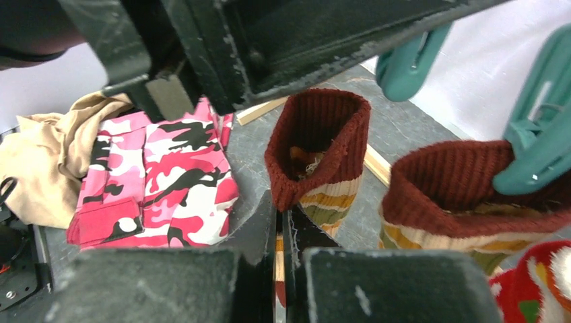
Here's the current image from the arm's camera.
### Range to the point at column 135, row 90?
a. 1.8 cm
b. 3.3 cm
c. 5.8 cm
c.

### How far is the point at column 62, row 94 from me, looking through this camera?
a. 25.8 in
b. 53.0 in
a.

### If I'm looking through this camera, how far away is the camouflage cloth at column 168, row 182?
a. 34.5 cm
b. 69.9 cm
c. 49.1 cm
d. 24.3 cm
c.

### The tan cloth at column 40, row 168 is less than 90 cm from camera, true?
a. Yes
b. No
a.

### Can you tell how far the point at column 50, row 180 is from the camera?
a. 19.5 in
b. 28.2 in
a.

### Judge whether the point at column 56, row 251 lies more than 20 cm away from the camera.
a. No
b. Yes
b.

